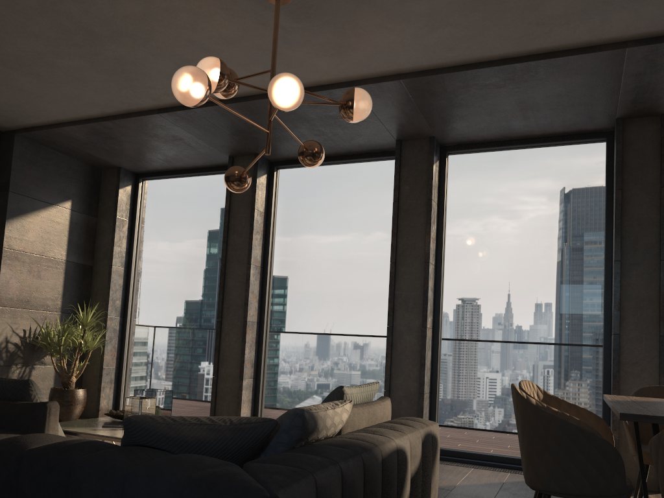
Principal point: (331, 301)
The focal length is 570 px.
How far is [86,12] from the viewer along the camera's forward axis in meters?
3.75

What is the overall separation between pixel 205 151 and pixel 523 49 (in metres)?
3.51

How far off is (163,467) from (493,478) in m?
3.57

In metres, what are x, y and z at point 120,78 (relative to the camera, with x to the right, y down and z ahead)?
(-1.72, -1.82, 4.66)

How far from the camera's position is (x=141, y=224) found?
708 cm

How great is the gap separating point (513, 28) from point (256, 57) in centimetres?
180

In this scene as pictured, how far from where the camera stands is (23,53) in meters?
4.34

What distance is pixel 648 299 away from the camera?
459 cm

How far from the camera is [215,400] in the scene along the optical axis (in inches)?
239

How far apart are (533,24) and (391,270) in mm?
2428

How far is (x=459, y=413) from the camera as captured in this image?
17.5ft

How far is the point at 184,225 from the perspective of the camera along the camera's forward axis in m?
6.81

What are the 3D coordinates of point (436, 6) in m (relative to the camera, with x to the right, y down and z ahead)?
(0.63, -1.79, 3.47)

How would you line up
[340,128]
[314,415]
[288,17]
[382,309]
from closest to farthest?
1. [314,415]
2. [288,17]
3. [340,128]
4. [382,309]

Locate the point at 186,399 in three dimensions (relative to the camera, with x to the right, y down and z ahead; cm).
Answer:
(-166, 112, 655)

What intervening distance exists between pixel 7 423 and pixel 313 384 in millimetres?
3955

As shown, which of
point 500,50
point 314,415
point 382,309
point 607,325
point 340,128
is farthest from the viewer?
point 382,309

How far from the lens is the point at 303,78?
4.49 meters

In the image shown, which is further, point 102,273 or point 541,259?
point 102,273

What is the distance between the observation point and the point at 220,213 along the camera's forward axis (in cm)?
663

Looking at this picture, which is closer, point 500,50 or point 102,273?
point 500,50

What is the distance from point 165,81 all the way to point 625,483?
169 inches

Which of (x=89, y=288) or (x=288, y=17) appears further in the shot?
(x=89, y=288)
